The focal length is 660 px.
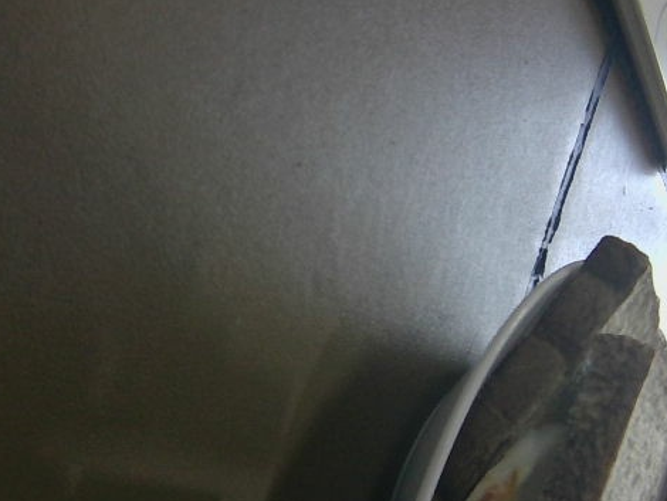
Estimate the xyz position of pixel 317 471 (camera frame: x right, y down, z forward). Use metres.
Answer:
(-0.005, 0.061, 0.183)

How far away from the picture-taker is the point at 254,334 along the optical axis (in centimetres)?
15.4

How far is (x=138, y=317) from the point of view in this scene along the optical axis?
0.128 meters

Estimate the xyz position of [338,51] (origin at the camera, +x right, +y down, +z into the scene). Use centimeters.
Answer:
(0.1, -4.8, 15.7)

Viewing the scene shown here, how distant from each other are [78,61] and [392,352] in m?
0.126

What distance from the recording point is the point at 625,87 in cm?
31.6

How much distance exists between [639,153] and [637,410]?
20.3cm

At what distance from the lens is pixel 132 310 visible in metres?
0.127

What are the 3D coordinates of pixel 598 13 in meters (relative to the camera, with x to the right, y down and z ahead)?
(0.110, -0.099, 0.274)

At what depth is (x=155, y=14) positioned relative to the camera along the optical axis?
0.390 ft

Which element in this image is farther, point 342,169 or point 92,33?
point 342,169

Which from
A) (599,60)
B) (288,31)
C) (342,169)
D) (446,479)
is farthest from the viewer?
(599,60)

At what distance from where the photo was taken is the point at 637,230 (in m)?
0.376

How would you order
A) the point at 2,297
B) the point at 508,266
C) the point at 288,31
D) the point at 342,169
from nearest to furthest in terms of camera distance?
the point at 2,297 → the point at 288,31 → the point at 342,169 → the point at 508,266

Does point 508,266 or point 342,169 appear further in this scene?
point 508,266

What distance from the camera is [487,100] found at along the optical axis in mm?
217

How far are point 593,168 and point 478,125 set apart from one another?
0.113 m

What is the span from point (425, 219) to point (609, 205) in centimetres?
17.0

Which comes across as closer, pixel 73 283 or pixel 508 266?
pixel 73 283

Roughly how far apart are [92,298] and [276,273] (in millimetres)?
47

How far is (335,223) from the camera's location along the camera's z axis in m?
0.169

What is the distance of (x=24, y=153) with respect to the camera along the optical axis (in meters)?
0.106

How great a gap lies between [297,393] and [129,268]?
6.3 centimetres
